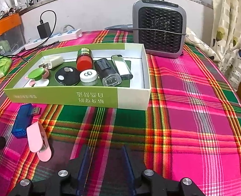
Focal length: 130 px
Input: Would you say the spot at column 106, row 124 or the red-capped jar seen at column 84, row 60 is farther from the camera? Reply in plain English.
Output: When the spot at column 106, row 124 and the red-capped jar seen at column 84, row 60 are compared by camera distance, the farther is the red-capped jar seen at column 84, row 60.
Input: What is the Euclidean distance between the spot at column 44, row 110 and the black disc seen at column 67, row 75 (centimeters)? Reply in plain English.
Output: The distance of the spot at column 44, row 110 from the black disc seen at column 67, row 75 is about 6.6 cm.
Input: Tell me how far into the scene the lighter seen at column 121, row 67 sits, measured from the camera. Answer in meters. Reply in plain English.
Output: In this image, the depth of the lighter seen at column 121, row 67 is roughly 0.216 m.
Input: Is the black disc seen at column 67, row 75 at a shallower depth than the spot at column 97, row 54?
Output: Yes
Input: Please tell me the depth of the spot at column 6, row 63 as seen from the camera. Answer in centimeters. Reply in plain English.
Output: The distance from the camera to the spot at column 6, row 63 is 29.4 cm.
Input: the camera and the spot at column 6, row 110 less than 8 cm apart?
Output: No
